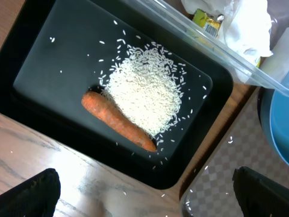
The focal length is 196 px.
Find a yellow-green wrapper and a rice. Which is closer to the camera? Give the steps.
Yellow-green wrapper: pixel (207, 21), depth ≈ 25.1 cm
Rice: pixel (144, 87), depth ≈ 28.1 cm
Depths: 25.1 < 28.1
Answer: yellow-green wrapper
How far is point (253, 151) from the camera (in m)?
0.320
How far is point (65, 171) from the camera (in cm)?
29.1
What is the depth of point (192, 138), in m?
0.285
